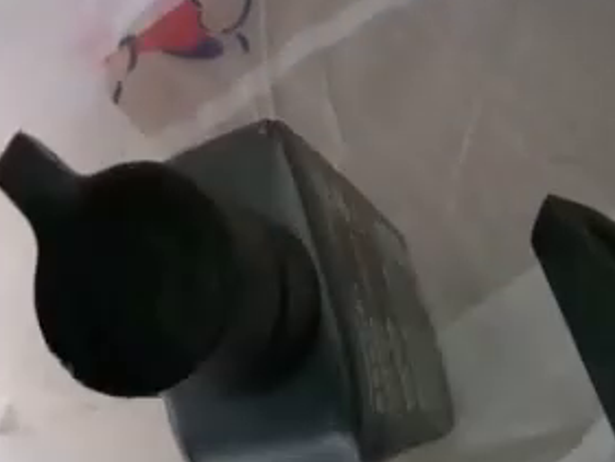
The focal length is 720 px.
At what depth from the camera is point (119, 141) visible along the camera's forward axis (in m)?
0.205

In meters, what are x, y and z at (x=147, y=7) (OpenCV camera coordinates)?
(-0.044, -0.062, 0.196)

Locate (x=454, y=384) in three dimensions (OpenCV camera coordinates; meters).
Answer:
(0.032, 0.035, 0.167)

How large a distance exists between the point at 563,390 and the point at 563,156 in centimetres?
5.5

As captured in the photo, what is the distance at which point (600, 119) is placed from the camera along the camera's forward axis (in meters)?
0.178

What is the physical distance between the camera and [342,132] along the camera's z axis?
208 millimetres

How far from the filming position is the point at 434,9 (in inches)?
8.29

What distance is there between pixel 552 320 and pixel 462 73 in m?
0.071

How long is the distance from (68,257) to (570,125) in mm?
133

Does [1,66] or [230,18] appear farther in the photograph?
[230,18]

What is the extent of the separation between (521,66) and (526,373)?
0.079 m

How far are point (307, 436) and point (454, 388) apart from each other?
6.6cm

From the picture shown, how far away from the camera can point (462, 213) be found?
0.183 m

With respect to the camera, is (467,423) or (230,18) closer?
(467,423)

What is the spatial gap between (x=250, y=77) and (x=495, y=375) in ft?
0.375

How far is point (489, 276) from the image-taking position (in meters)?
0.174

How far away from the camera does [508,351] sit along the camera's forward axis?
16.5 cm

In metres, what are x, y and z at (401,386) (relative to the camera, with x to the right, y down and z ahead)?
(0.016, 0.027, 0.128)

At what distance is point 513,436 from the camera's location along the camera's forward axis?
0.517ft

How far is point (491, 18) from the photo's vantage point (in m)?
0.202
